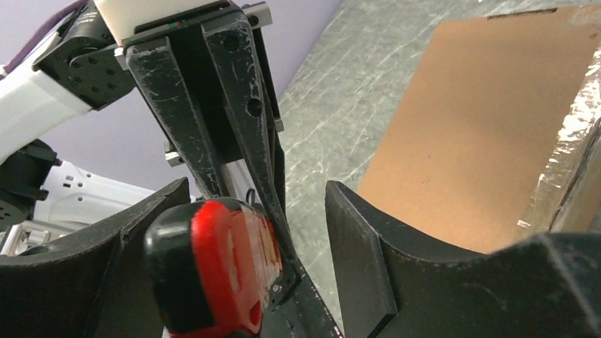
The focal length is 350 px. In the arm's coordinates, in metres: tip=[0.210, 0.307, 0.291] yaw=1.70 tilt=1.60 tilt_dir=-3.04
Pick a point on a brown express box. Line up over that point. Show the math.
Brown express box: at (486, 173)
Where the gripper would land: (492, 296)
Offset right in the picture ≈ 0.035 m
Offset up in the picture ≈ 0.090 m
Picture right, in the arm's axes = (cos(yaw), sin(yaw)) = (cos(1.70), sin(1.70)) = (-0.129, 0.992)
Picture up, in the arm's axes = (-sin(yaw), cos(yaw)) = (-0.992, -0.129)
Move = offset right · picture right + offset up · picture up = 0.035 · (-0.129, 0.992) + 0.090 · (-0.992, -0.129) = (-0.094, 0.023) m
Goal = tip + move = (0.210, 0.307) + (-0.094, 0.023) = (0.116, 0.330) m
Distance to move = √((-0.094)² + 0.023²) = 0.097 m
Already lined up (within 0.02 m)? 0.097 ≥ 0.02, so no
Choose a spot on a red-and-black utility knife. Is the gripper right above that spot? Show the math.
Red-and-black utility knife: at (211, 249)
Where the gripper would land: (492, 296)
Offset right in the picture ≈ 0.044 m (measured in the arm's xy plane; from this camera angle, the point appears left of the landing spot)
Offset up in the picture ≈ -0.057 m (measured in the arm's xy plane; from this camera angle, the point appears above the landing spot)
Picture right, in the arm's axes = (cos(yaw), sin(yaw)) = (cos(1.70), sin(1.70)) = (-0.129, 0.992)
Picture up, in the arm's axes = (-sin(yaw), cos(yaw)) = (-0.992, -0.129)
Move = offset right · picture right + offset up · picture up = 0.044 · (-0.129, 0.992) + (-0.057) · (-0.992, -0.129) = (0.051, 0.051) m
Goal = tip + move = (0.210, 0.307) + (0.051, 0.051) = (0.261, 0.358) m
Distance to move = √(0.051² + 0.051²) = 0.072 m
Lined up (within 0.02 m)? 0.072 ≥ 0.02, so no
